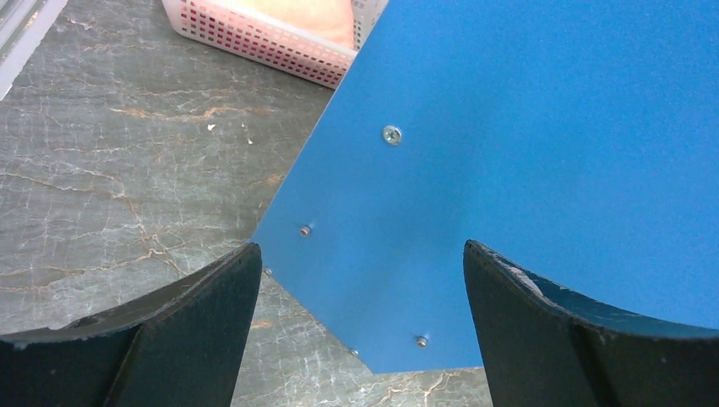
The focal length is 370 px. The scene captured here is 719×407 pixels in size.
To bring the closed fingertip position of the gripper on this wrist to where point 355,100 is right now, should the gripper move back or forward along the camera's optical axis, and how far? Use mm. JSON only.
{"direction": "forward", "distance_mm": 32}

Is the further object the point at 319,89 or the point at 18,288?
the point at 319,89

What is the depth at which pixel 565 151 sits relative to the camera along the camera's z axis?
5.43 inches

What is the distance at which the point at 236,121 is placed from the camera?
1.497ft

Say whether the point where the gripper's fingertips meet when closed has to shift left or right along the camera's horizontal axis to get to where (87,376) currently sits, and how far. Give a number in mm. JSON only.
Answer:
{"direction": "left", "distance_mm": 41}

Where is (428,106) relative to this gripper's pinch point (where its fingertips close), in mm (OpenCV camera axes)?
(30, -61, 11)

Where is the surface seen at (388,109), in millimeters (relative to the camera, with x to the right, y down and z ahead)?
(11, -45, 173)

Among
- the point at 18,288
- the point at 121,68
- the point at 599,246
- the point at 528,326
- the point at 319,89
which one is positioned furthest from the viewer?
the point at 319,89

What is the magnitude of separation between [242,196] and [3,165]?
209 mm

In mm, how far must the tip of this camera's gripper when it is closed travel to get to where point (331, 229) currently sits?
119

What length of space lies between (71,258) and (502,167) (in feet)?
1.211

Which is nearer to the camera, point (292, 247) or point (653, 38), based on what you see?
point (653, 38)

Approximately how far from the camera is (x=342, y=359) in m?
0.396

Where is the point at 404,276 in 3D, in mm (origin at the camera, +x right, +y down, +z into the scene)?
(27, 49, 251)

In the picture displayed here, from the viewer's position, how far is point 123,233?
35.1cm

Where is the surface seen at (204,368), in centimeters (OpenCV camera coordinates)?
(-4.2, 4.3, 9.6)

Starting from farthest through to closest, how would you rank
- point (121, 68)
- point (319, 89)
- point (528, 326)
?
point (319, 89)
point (121, 68)
point (528, 326)

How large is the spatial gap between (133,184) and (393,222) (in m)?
0.298

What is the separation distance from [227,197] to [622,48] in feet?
1.259

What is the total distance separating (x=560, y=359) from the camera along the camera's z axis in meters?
0.075

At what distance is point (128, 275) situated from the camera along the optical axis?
1.114ft

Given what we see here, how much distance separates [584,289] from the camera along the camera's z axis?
0.556 ft

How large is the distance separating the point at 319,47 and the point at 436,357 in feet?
1.233

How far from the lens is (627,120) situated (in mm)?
120

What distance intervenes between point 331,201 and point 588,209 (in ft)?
0.493

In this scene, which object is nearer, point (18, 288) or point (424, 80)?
point (424, 80)

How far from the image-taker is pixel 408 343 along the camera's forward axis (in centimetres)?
31.2
